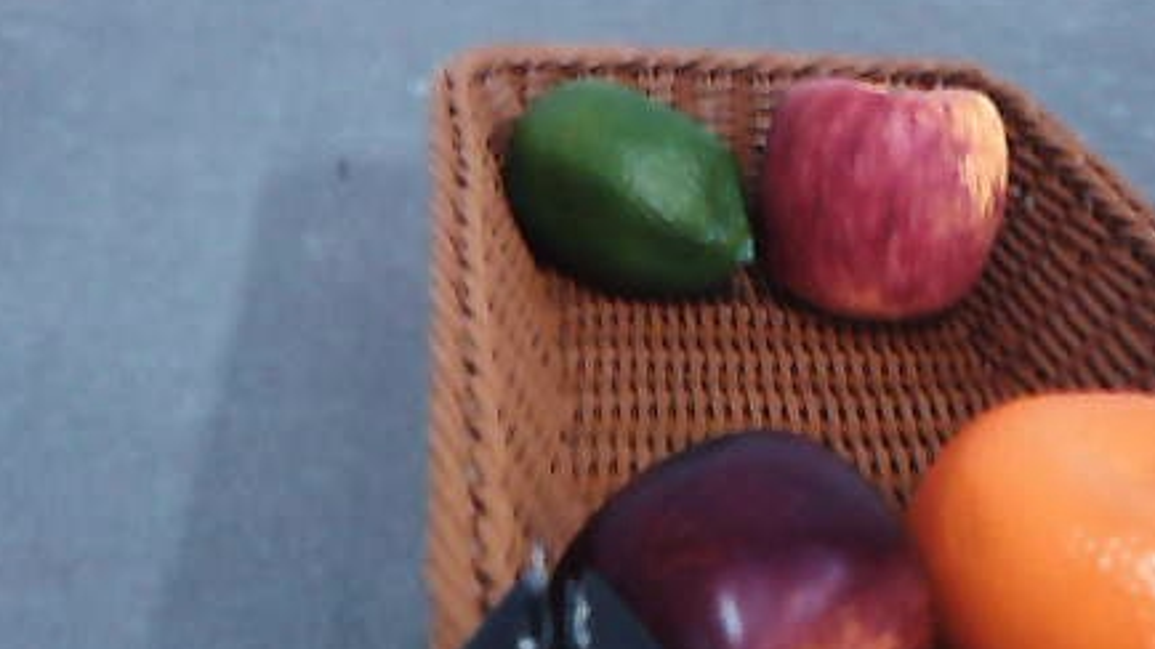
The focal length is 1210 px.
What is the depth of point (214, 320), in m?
0.372
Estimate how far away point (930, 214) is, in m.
0.334
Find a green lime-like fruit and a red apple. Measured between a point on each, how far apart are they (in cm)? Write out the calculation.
Green lime-like fruit: at (626, 190), depth ~ 34.8 cm
Red apple: at (887, 176), depth ~ 33.2 cm
Gap in the image plane ~ 7.1 cm
Depth gap = 34.8 - 33.2 = 1.6 cm
Total distance = sqrt(gap in the image plane**2 + depth gap**2) = sqrt(7.1**2 + 1.6**2) = 7.3 cm
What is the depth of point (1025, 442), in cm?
23.5
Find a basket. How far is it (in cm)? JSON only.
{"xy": [568, 384], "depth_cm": 33.5}
